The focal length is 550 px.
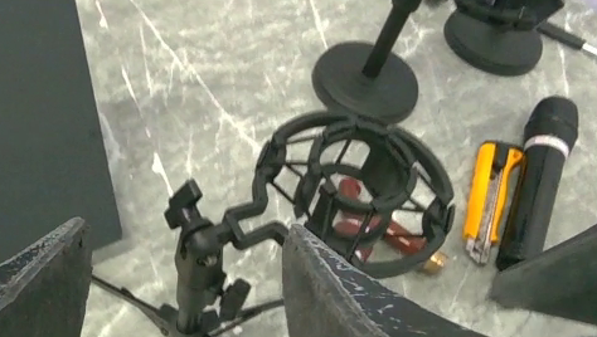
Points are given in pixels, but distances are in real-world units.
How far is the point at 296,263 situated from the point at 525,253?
400 millimetres

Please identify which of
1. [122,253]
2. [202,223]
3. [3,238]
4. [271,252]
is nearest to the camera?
[202,223]

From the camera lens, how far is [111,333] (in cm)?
38.6

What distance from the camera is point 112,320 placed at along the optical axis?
391mm

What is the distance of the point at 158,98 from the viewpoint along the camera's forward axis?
51.9 centimetres

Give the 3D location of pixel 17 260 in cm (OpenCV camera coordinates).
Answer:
(-5.6, 1.9, 10.1)

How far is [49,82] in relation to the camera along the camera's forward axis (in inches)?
11.96

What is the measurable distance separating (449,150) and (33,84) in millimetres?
401

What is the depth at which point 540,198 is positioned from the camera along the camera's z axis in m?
0.512

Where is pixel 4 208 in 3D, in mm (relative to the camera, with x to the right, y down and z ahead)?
(-191, 26, 328)

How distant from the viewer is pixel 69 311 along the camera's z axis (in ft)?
0.382

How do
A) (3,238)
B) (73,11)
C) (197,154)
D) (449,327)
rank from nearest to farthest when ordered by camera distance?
(449,327) < (73,11) < (3,238) < (197,154)

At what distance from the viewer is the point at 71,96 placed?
316 mm

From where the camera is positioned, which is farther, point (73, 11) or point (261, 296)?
point (261, 296)

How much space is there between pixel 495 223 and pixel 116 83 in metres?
0.373

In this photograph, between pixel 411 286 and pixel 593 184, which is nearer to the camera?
pixel 411 286

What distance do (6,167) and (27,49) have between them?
0.079 meters

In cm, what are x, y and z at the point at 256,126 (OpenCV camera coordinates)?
(-4.2, -4.1, 52.7)

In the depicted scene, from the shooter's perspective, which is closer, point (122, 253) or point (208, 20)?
point (122, 253)

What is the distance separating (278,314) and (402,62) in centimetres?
31.2

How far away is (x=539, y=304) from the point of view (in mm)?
250

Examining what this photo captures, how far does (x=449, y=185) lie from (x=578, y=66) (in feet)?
1.576

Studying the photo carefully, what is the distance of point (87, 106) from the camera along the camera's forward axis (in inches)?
12.87
